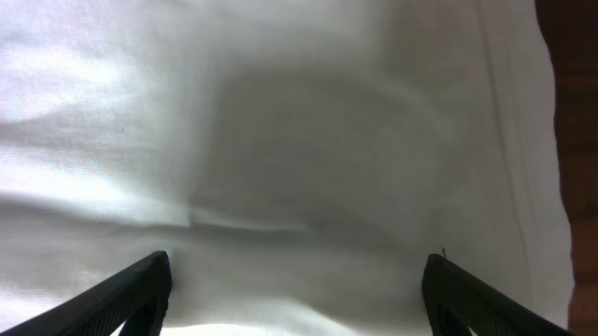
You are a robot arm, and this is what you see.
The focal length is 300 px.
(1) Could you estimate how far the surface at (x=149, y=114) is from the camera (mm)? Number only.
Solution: 105
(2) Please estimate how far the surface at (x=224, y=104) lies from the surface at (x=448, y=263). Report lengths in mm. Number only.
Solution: 85
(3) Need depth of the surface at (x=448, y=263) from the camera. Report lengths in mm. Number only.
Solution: 85
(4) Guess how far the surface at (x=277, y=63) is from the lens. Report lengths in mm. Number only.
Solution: 102
